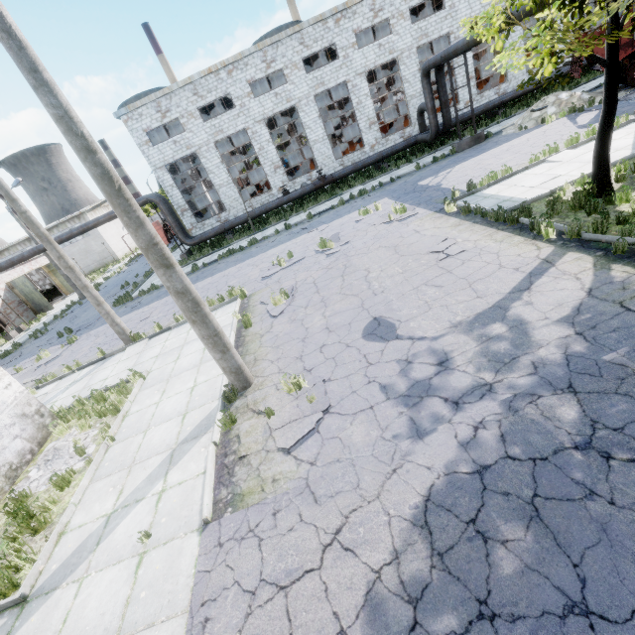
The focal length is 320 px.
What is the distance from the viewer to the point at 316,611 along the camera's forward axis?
338cm

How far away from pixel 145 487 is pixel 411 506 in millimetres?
4884

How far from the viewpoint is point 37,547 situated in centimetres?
572

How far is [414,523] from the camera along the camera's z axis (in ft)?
12.2

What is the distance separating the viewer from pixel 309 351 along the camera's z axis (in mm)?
7605

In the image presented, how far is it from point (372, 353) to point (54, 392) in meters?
12.6

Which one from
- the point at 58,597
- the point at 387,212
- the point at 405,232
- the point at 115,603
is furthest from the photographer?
the point at 387,212

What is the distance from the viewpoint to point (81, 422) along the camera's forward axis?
8328mm

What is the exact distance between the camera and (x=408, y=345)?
252 inches

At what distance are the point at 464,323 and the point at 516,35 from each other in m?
33.6

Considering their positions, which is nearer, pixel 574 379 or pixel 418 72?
pixel 574 379

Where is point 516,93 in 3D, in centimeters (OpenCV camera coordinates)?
(1507, -1695, 2405)

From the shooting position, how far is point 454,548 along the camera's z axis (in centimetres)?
338

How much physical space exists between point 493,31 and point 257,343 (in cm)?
978

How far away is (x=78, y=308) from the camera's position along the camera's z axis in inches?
1048

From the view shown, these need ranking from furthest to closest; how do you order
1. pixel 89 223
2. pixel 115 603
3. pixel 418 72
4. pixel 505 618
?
pixel 418 72 → pixel 89 223 → pixel 115 603 → pixel 505 618

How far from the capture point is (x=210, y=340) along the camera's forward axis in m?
6.65

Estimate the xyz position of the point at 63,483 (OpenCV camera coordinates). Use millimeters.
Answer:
(-5342, 3488, 6664)

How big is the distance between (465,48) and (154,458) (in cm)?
2177

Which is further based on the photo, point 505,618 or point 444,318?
point 444,318

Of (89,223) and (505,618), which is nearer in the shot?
(505,618)

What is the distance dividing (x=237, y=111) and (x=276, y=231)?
12.8 m

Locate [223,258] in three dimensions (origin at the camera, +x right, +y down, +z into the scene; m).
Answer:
(-6.00, -3.78, 20.33)
